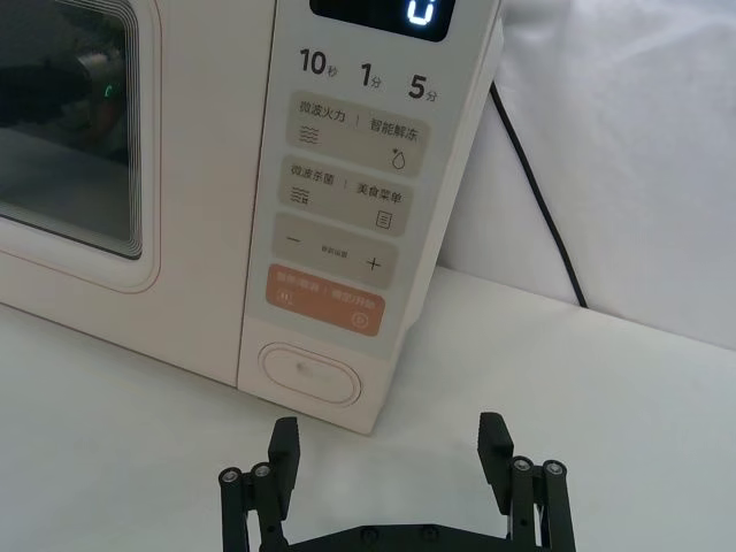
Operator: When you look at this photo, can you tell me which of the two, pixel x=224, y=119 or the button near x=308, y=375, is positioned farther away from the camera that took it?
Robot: The button near x=308, y=375.
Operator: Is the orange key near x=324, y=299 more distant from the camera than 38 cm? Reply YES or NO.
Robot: NO.
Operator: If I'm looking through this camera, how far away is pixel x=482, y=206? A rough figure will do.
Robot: 49 cm.
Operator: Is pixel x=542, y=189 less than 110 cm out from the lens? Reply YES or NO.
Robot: YES.
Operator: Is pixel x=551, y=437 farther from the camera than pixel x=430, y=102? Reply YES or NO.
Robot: YES.
